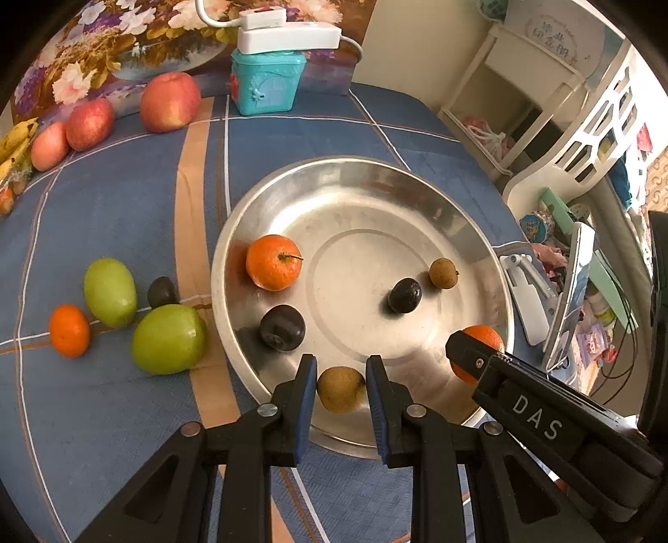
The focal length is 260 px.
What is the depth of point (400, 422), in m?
0.070
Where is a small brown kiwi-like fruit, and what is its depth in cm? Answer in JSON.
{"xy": [444, 274], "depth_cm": 19.8}
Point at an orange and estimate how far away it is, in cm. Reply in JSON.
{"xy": [274, 259], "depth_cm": 15.1}
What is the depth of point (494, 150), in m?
0.390
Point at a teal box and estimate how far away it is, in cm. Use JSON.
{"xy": [263, 79], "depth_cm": 20.8}
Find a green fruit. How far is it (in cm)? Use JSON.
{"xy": [170, 338], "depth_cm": 11.5}
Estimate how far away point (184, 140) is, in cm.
20.1
